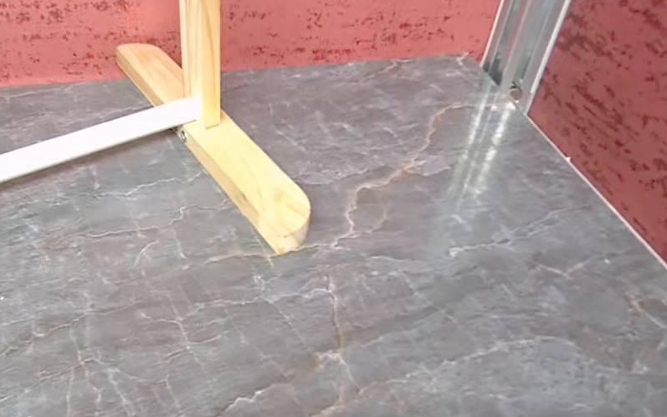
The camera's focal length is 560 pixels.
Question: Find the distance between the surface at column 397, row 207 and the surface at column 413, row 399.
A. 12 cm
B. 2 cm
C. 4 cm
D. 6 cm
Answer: A. 12 cm

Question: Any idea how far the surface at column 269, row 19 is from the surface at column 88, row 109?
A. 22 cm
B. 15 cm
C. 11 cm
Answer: B. 15 cm

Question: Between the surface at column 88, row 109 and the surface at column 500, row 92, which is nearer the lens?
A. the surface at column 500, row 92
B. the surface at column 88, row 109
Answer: B. the surface at column 88, row 109

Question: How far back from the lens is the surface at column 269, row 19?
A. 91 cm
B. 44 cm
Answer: B. 44 cm

